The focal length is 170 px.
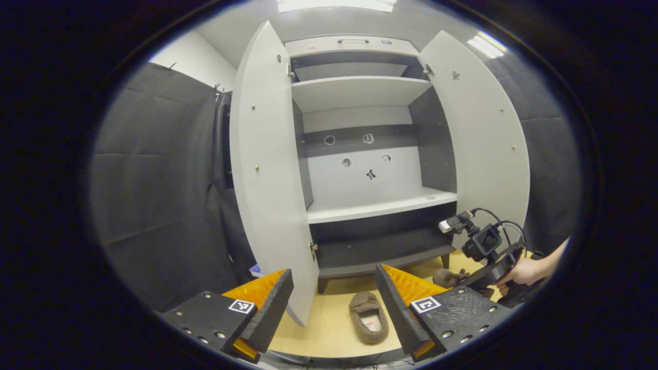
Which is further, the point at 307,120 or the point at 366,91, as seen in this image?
the point at 307,120

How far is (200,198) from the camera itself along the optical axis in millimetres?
718

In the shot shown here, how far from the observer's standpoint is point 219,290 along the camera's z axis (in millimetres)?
620

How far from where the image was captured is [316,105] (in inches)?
25.00

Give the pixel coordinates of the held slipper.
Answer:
(448, 278)

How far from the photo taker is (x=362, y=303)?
328 mm

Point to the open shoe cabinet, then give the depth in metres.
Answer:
[360,210], 0.458 metres

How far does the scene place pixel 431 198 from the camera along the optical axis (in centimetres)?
46.7

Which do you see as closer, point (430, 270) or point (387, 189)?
point (430, 270)

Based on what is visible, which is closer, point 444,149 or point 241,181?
point 241,181

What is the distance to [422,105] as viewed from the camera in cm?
54.1

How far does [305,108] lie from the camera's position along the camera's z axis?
0.656m

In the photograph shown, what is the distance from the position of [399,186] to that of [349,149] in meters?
0.314

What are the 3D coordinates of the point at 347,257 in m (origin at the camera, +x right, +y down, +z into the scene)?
(0.059, 0.261, 0.490)

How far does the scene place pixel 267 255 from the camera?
0.662ft

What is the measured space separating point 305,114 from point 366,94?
1.000ft

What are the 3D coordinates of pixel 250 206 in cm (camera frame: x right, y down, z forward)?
(-10.0, 2.7, 18.8)

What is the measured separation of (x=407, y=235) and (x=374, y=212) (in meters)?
0.285

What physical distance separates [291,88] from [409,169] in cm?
66.0
